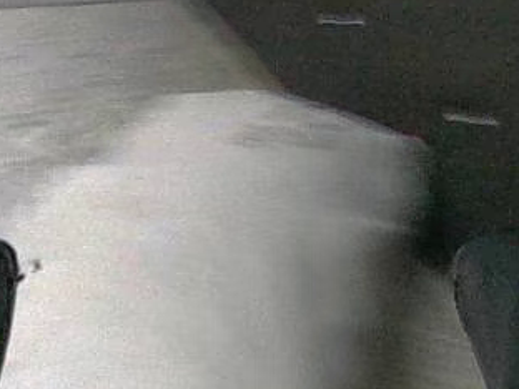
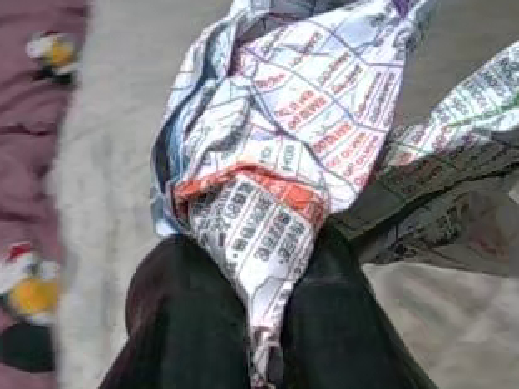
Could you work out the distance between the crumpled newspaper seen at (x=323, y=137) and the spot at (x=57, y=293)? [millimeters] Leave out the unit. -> 517
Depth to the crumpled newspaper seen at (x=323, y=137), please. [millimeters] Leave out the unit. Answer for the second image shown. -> 100
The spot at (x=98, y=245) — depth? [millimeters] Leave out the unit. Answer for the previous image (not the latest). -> 481
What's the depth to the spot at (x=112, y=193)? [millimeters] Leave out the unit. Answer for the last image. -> 697
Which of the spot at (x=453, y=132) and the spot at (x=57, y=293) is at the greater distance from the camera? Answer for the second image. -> spot at (x=57, y=293)
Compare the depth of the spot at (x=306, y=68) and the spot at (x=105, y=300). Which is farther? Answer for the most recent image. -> spot at (x=105, y=300)
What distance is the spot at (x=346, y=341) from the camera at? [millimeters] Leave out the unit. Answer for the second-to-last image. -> 467
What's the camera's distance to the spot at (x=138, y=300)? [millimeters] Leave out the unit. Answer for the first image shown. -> 434
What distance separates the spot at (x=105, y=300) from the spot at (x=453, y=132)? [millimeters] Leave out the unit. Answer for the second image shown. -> 511
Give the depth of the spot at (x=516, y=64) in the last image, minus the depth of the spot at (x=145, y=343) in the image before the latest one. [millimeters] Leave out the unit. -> -296
